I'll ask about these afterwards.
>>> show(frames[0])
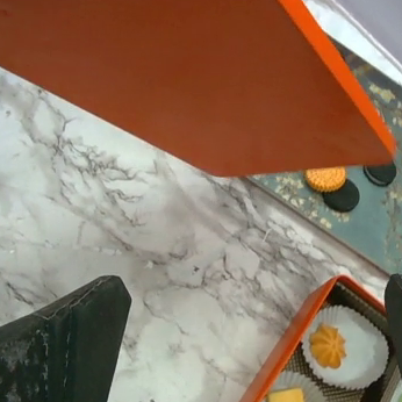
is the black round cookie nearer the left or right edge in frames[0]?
Right.
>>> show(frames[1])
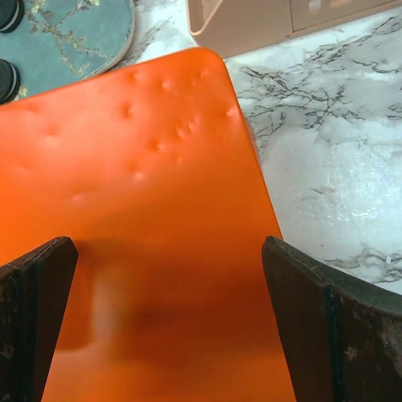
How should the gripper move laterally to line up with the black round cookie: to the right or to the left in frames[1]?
Left.
